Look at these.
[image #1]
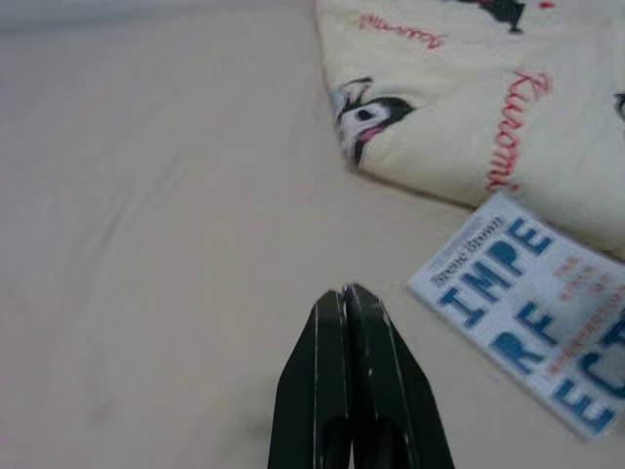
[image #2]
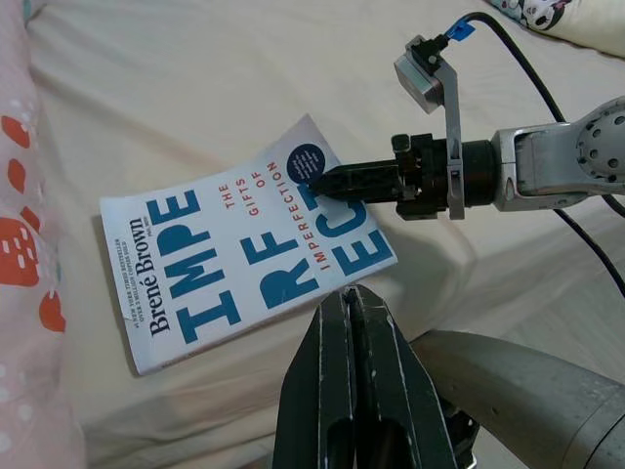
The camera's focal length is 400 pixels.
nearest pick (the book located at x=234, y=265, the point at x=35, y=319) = point at x=35, y=319
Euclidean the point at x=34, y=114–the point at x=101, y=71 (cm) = 12.2
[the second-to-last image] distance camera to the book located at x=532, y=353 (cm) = 36.0
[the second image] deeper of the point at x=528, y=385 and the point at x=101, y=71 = point at x=101, y=71
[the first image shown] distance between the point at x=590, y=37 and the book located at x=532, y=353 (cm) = 38.0
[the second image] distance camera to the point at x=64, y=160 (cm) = 34.2
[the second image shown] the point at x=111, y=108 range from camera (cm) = 38.9
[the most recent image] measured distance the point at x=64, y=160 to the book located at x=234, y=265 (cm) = 18.4
